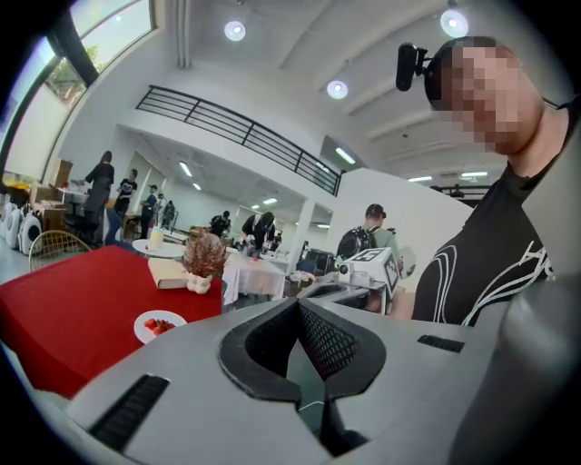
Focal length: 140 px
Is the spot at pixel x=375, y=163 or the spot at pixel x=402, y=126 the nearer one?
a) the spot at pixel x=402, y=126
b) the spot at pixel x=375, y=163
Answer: a
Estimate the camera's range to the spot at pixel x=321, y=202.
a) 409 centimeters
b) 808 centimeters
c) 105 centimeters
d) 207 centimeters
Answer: a
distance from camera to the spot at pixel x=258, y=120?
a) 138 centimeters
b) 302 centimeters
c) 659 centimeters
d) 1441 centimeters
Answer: b
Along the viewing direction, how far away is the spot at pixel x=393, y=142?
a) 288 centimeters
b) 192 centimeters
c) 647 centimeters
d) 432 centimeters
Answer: d
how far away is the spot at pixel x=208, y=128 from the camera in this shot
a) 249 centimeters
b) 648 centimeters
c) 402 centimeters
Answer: a
